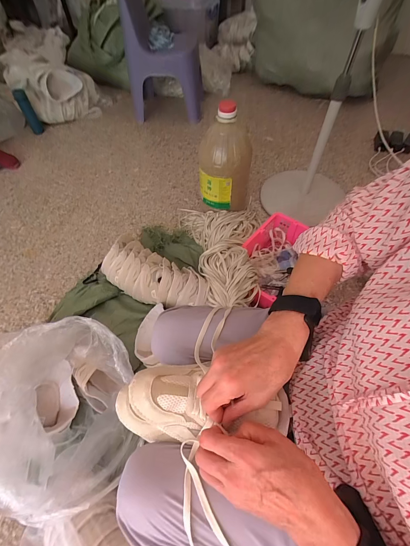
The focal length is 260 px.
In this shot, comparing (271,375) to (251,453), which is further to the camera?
(271,375)

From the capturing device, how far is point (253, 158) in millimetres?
1741

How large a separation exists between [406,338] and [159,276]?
2.293ft

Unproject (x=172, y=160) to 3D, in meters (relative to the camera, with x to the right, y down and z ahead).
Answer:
(-0.184, -0.616, 1.517)

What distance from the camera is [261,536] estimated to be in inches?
10.41

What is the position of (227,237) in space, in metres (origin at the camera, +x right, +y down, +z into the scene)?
(0.094, -0.141, 1.081)

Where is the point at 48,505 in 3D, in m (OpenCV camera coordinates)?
(-0.268, 0.399, 0.408)

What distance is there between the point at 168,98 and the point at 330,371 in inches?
75.75

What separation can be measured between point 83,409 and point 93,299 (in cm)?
36.0

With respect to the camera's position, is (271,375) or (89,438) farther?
(89,438)

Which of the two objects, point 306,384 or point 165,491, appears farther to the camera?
point 306,384

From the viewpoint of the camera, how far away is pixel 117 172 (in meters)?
1.33

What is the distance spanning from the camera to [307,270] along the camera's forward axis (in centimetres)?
33.4

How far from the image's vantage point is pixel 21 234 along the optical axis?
1111mm

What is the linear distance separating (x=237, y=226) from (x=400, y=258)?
86.8cm

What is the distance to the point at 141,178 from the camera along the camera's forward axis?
134.6cm

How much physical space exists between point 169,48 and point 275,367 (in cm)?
164.4

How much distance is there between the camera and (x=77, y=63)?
1.59 metres

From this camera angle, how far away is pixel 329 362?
33.0 cm

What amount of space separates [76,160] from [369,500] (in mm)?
1601

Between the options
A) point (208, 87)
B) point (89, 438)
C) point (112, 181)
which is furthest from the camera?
point (208, 87)

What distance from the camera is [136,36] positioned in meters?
1.01

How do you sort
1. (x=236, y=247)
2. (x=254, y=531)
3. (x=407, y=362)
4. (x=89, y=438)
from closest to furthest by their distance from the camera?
(x=407, y=362) < (x=254, y=531) < (x=89, y=438) < (x=236, y=247)
